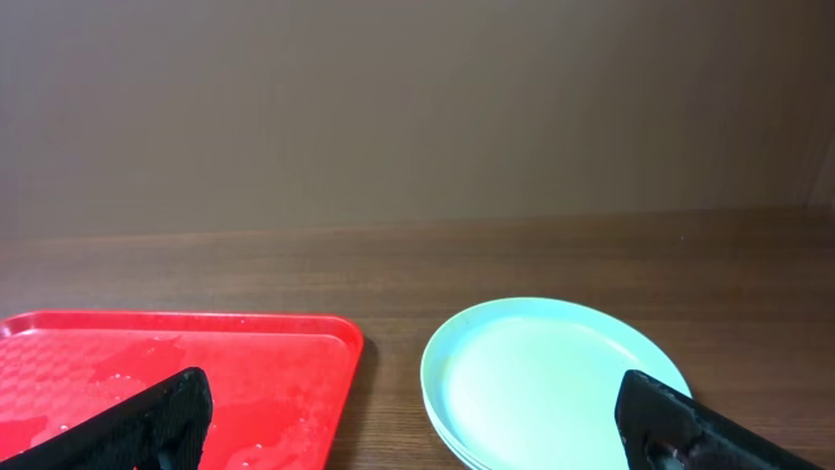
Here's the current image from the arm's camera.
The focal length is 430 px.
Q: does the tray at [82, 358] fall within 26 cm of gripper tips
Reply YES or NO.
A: NO
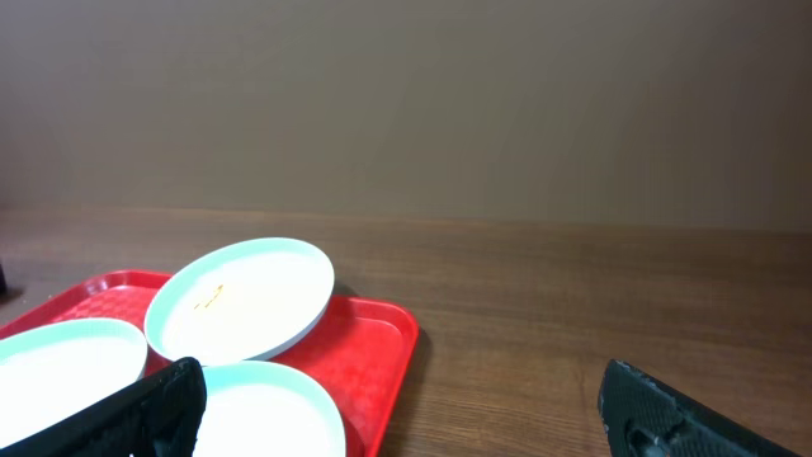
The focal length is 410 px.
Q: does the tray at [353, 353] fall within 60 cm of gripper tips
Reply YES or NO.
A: YES
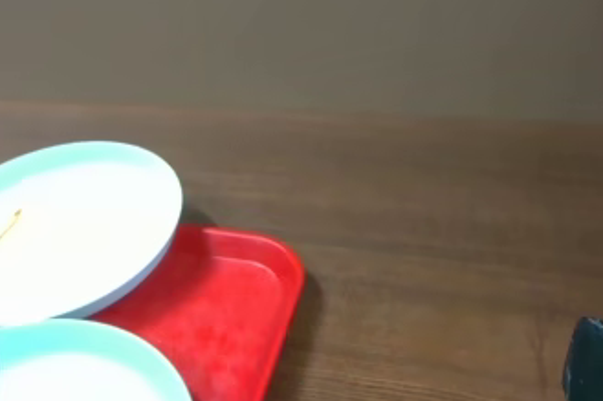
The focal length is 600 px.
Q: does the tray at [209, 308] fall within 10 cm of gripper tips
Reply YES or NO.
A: NO
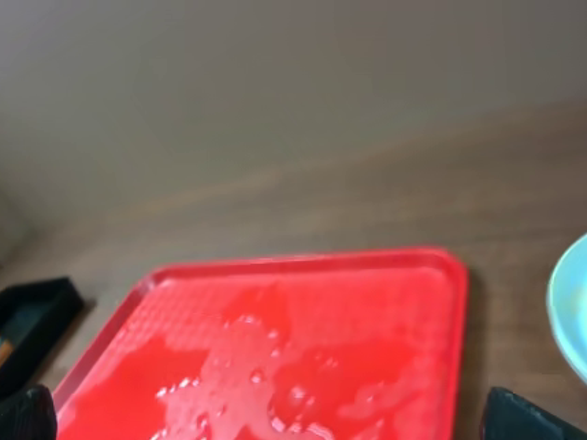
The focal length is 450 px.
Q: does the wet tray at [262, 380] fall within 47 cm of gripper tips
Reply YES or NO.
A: YES
